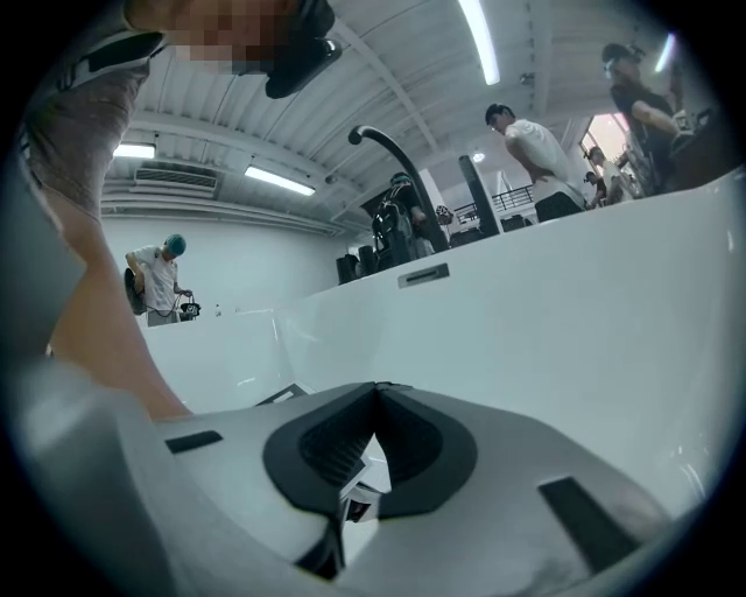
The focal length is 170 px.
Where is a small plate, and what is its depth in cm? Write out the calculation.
Position in the image: (422, 275)
Opposite edges: (399, 281), (447, 269)
Span in the image = √((447 − 399)² + (281 − 269)²) = 49 px
Physical span ≈ 10.2 cm
Distance = focal length × physical span / span in the image = 170 × 10.2 / 49 = 35.4 cm
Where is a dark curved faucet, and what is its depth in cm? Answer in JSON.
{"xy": [393, 148], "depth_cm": 33.1}
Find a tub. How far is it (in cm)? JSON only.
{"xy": [536, 303], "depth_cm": 21.9}
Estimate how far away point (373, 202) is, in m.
3.54
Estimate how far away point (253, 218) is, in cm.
281.9
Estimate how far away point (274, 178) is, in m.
2.03
